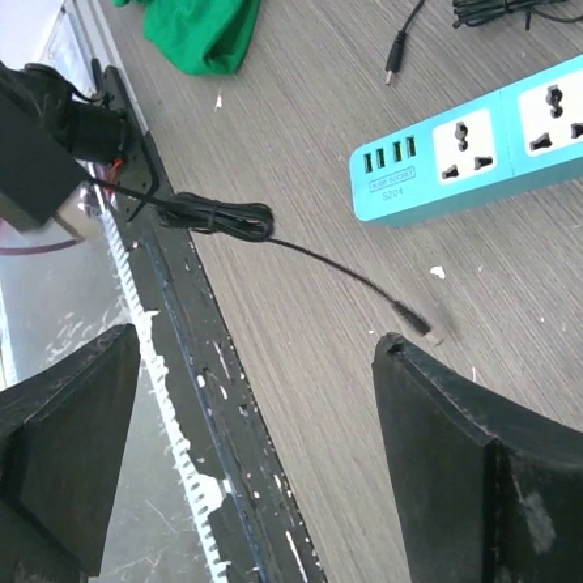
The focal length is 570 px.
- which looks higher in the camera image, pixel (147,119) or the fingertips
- Pixel (147,119)
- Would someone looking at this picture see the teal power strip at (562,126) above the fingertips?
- Yes
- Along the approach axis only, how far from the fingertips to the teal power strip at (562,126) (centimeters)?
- 14.4 cm
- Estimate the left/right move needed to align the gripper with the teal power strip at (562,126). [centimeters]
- Right by 14.5 cm
